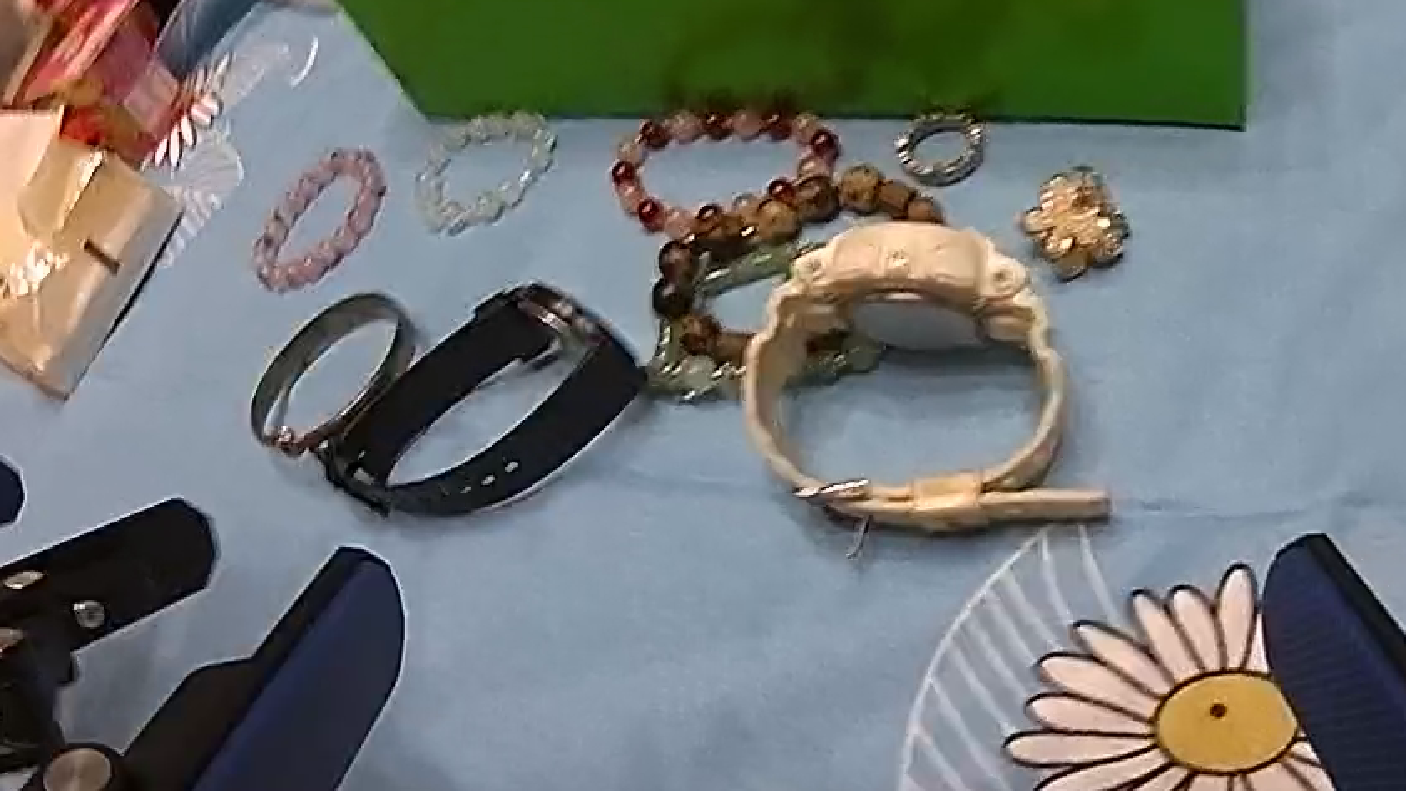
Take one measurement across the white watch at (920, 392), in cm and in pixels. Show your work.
True size ≈ 6.0 cm
Edges: (907, 223), (931, 532)
Apparent size = √((931 - 907)² + (532 - 223)²) = 310 px
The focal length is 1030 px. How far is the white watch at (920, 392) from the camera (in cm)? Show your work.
Depth = focal length · true size / apparent size = 1030 · 6.0 / 310 = 19.9 cm
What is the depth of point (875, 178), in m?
0.26
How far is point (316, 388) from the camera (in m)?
0.28
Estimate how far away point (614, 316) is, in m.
0.27
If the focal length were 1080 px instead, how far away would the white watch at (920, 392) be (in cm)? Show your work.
Depth = focal length · true size / apparent size = 1080 · 6.0 / 310 = 20.9 cm
